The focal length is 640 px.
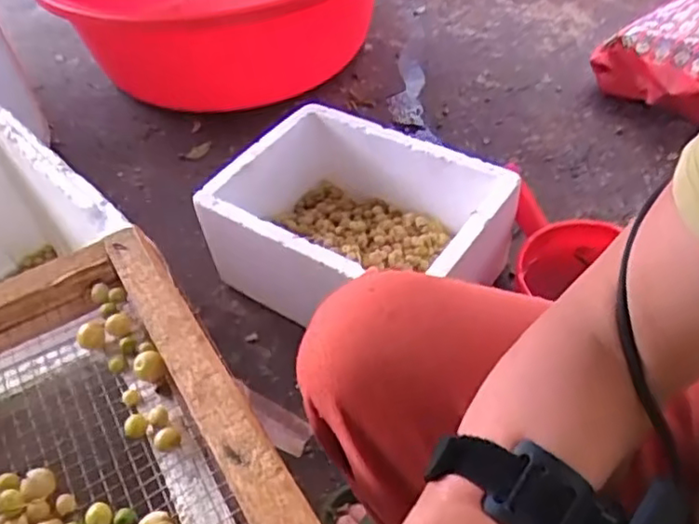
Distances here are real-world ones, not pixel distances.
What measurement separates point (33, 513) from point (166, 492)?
75mm

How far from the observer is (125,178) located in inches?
47.25

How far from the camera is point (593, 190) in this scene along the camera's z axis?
1.066 meters

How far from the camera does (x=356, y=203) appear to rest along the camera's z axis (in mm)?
1021

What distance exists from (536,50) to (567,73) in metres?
0.137

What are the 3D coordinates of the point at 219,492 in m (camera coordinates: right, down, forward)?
(-0.074, 0.132, 0.362)

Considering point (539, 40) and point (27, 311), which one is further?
point (539, 40)

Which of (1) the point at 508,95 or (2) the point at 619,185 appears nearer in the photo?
(2) the point at 619,185

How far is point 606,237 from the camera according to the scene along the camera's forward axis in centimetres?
90.4

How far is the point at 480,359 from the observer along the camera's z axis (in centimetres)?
34.6

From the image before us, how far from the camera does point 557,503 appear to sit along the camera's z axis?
258mm

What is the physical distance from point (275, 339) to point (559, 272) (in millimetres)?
410

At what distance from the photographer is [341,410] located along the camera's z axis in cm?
35.6

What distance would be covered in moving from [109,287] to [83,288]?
0.019 meters

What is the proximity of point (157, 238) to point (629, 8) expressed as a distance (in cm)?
124.0

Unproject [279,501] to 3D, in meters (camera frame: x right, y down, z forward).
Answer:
(-0.036, 0.124, 0.331)

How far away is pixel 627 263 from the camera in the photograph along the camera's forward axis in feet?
0.951

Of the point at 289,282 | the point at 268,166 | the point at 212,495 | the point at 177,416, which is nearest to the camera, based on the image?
the point at 212,495

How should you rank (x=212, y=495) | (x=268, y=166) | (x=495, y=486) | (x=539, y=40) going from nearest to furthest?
(x=495, y=486)
(x=212, y=495)
(x=268, y=166)
(x=539, y=40)

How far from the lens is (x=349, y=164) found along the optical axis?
1004mm

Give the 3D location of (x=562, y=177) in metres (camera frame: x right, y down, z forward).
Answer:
(0.363, -0.144, 1.091)

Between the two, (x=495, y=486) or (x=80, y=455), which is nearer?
(x=495, y=486)

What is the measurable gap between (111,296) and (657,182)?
94.5 centimetres
